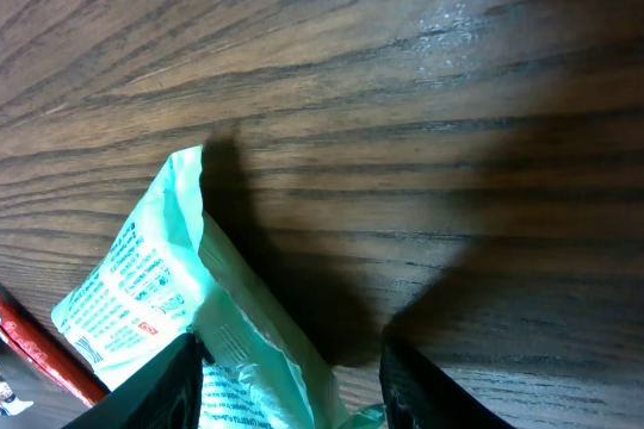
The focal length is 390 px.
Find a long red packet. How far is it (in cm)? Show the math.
Location: (35, 347)
Edge pixels: (17, 353), (38, 329)
Size in the image = √((38 − 17)² + (353 − 329)²) = 32 px
Actual size ≈ 1.8 cm
Depth = focal length × actual size / size in the image = 390 × 1.8 / 32 = 21.9 cm
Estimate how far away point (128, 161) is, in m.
0.108
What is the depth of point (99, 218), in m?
0.130
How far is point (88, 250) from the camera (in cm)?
14.4
